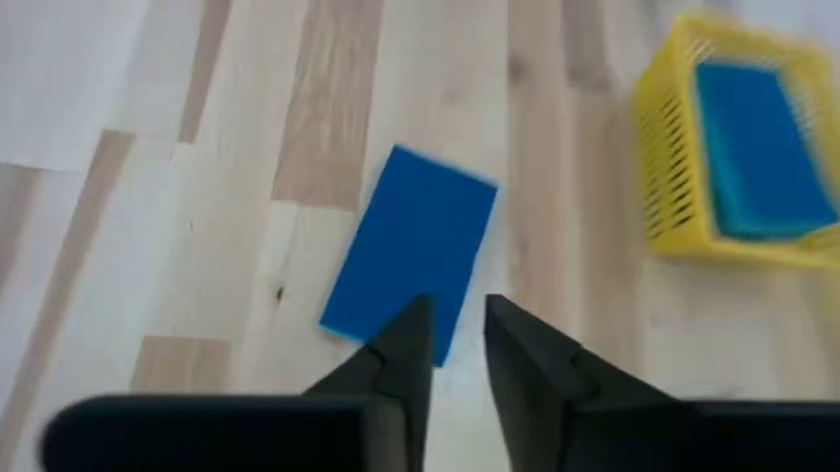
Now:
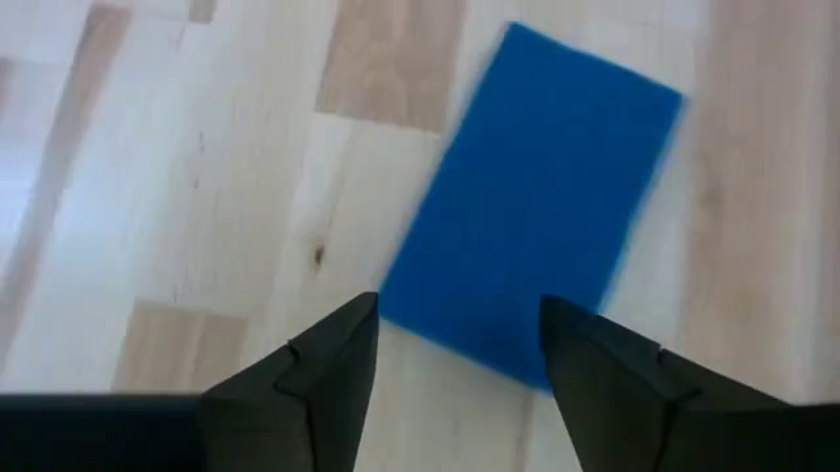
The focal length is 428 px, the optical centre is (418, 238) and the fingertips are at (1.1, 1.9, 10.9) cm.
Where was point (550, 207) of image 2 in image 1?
[425, 254]
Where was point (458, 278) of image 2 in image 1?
[373, 300]
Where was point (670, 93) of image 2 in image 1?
[490, 187]
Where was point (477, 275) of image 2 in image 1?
[384, 298]
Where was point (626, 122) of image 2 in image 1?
[466, 204]
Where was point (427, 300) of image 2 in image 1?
[354, 316]
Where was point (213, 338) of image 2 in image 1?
[205, 356]
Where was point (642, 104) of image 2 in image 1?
[474, 193]
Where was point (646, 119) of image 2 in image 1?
[476, 202]
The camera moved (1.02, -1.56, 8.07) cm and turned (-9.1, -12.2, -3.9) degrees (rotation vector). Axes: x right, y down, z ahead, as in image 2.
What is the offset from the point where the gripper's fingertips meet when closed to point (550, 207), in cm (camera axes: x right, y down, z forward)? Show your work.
In image 1: (425, 254)
Lens distortion: small
Corrected for the turn = (425, 254) rotated by (9.1, 12.2, 3.9) degrees = (520, 189)
Disparity in x = 520 - 550 = -30 px
Pixels from centre = 520 - 418 = 102 px
Depth = (focal length * move right - pixels from centre * move ahead) / disparity = (428 * 1.02 - 102 * 8.07) / (-30) = (436.56 - 823.14) / (-30) = -386.58 / (-30) = 12.9 cm
Right of the camera = (x - centre x) * depth / focal length = (550 - 418) * 12.9 / 428 = 4.0 cm
Down from the camera = (y - centre y) * depth / focal length = (207 - 238) * 12.9 / 428 = -0.9 cm
Offset = (right, down, depth) - fingertips = (4.0, -0.9, 12.9) - (1.1, 1.9, 10.9) = (2.9, -2.8, 2.0) cm
Is that point where the fingertips would close? no
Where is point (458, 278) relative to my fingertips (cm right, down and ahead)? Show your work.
In image 1: (373, 300)
Lens distortion: small
Corrected for the turn = (373, 300) rotated by (9.1, 12.2, 3.9) degrees = (463, 231)
Disparity in y = 231 - 278 = -47 px
Pixels from centre = 231 - 238 = -7 px
Depth = (focal length * move down - pixels from centre * move ahead) / disparity = (428 * (-1.56) - (-7) * 8.07) / (-47) = (-667.68 - (-56.49)) / (-47) = -611.19 / (-47) = 13.0 cm
Right of the camera = (x - centre x) * depth / focal length = (458 - 418) * 13.0 / 428 = 1.2 cm
Down from the camera = (y - centre y) * depth / focal length = (278 - 238) * 13.0 / 428 = 1.2 cm
Offset = (right, down, depth) - fingertips = (1.2, 1.2, 13.0) - (1.1, 1.9, 10.9) = (0.1, -0.7, 2.1) cm
Is that point where the fingertips would close? no
